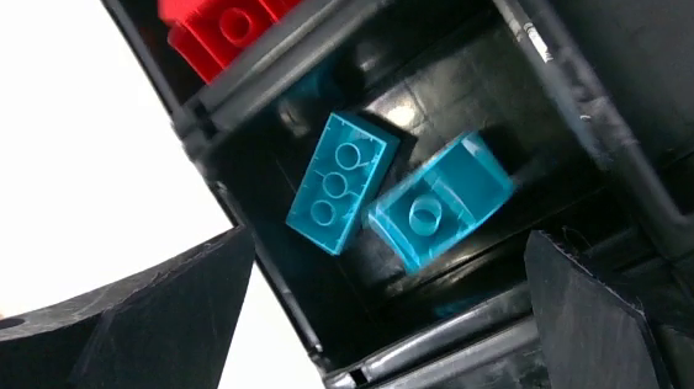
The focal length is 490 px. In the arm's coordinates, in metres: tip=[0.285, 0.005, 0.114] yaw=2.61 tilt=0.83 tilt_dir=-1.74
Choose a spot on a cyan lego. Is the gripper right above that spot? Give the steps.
Cyan lego: pixel (461, 187)
Where the gripper would land: (442, 212)
Offset right in the picture: about 0.007 m
Offset up in the picture: about 0.010 m
Picture right, in the arm's axes = (cos(yaw), sin(yaw)) = (cos(2.61), sin(2.61)) = (-0.862, 0.507)
Picture up, in the arm's axes = (-sin(yaw), cos(yaw)) = (-0.507, -0.862)
Move = offset right * picture right + offset up * picture up = 0.007 * (-0.862, 0.507) + 0.010 * (-0.507, -0.862) = (-0.011, -0.005) m
Target = tip + move = (0.285, 0.005) + (-0.011, -0.005) = (0.274, 0.000) m
Distance to move = sqrt((-0.011)^2 + (-0.005)^2) = 0.012 m
Lined up (within 0.02 m)? 0.012 < 0.02, so yes
